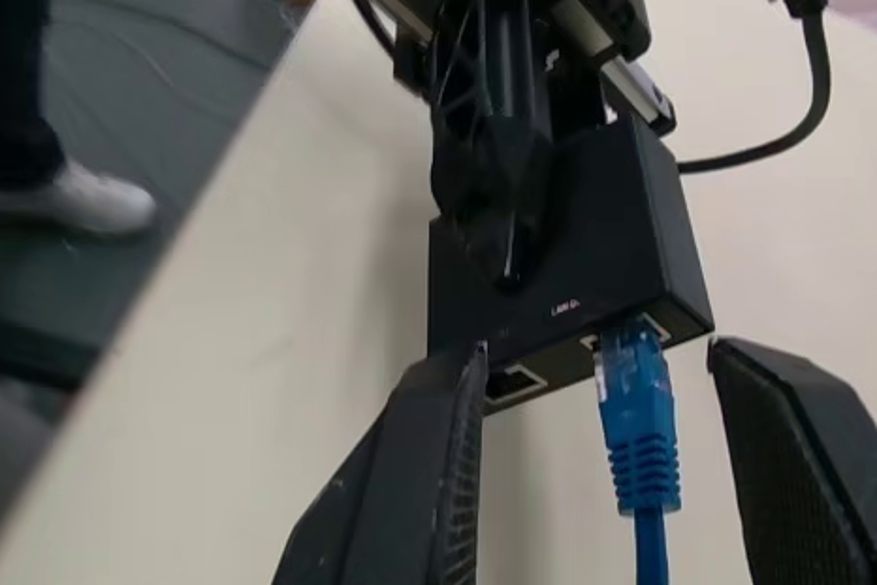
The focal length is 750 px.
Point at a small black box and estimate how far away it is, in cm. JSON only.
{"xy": [616, 260], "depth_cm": 14.3}
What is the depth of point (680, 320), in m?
0.141
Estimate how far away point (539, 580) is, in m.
0.214
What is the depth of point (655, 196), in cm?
14.7
